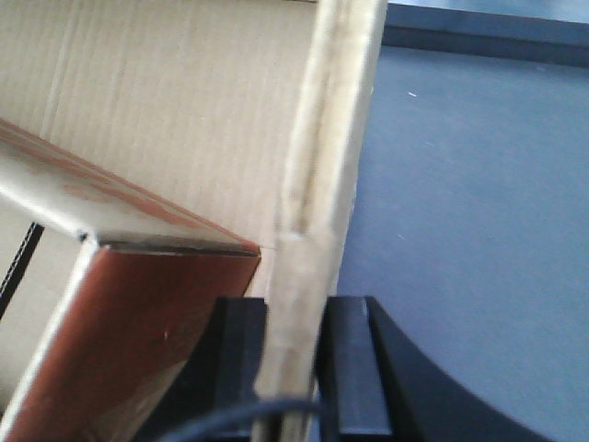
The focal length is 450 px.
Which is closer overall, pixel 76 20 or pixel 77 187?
pixel 77 187

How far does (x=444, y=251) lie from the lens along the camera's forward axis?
553mm

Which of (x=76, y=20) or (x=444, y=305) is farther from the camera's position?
(x=444, y=305)

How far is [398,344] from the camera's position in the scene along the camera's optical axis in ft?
0.286

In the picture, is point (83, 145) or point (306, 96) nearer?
point (306, 96)

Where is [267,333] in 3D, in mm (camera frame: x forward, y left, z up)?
(88, 5, -25)

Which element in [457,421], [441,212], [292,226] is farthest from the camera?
[441,212]

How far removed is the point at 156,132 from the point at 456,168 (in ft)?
1.468

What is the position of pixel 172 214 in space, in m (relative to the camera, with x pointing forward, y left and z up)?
(0.195, 0.052, -0.003)

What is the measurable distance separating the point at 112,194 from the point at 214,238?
0.043 m

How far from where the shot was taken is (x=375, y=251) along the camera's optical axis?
0.560 m

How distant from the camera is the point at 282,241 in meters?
0.088

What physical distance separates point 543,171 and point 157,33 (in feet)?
1.702

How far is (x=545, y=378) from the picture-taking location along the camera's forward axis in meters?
0.470

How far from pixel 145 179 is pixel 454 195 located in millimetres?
433

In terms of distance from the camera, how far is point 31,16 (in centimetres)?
30.7

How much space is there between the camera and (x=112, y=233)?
0.118 meters

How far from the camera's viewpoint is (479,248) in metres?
0.552

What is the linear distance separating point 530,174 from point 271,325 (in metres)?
0.601

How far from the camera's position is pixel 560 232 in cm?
54.8

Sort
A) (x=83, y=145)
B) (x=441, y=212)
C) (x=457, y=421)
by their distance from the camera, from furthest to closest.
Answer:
1. (x=441, y=212)
2. (x=83, y=145)
3. (x=457, y=421)

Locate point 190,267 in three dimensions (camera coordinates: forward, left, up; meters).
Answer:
(0.156, 0.036, -0.021)

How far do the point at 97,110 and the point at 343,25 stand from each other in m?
0.241
